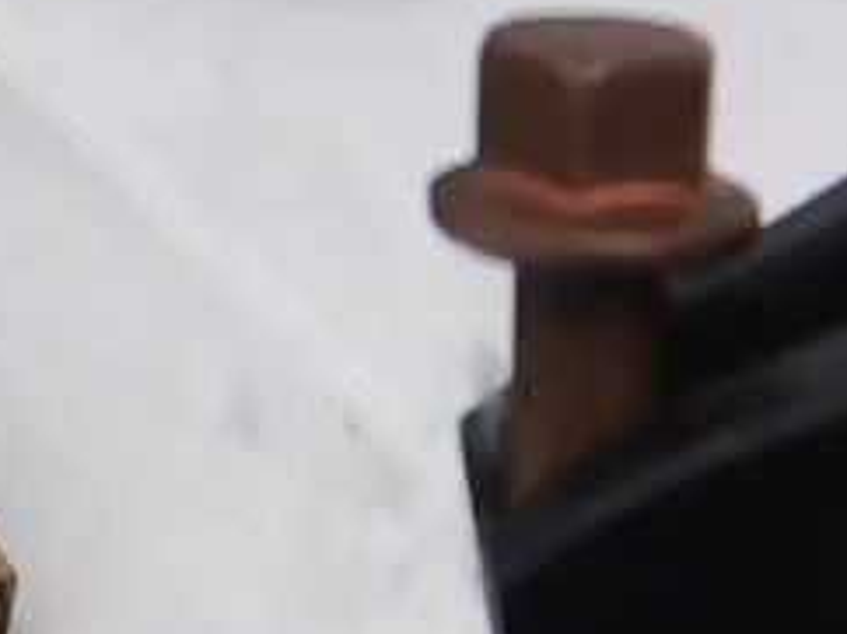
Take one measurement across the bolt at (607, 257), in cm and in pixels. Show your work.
True size ≈ 2.1 cm
Opposite edges: (539, 18), (651, 409)
Size in pixels = √((651 − 539)² + (409 − 18)²) = 407 px
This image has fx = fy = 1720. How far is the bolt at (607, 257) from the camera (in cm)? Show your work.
Distance = focal length × true size / size in pixels = 1720 × 2.1 / 407 = 8.9 cm
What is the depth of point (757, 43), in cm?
53.3
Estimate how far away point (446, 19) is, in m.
0.498
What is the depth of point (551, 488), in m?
0.090
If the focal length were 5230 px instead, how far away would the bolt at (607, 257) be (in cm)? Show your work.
Distance = focal length × true size / size in pixels = 5230 × 2.1 / 407 = 27.0 cm
